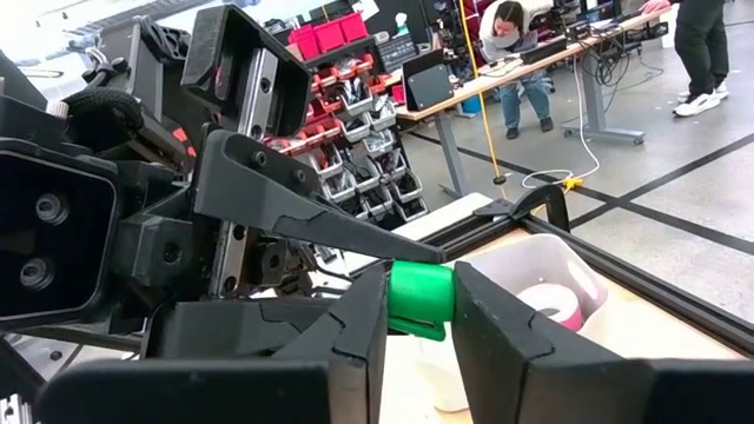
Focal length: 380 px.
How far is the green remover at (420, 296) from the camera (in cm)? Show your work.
Physical size ≈ 2.0 cm
Opposite edges: (417, 336), (424, 264)
Size in the image = √((424 - 417)² + (336 - 264)²) = 72 px
Distance = focal length × physical size / size in the image = 380 × 2.0 / 72 = 10.6 cm
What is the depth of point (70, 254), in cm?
11.7
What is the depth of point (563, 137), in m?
3.123
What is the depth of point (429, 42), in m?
4.458
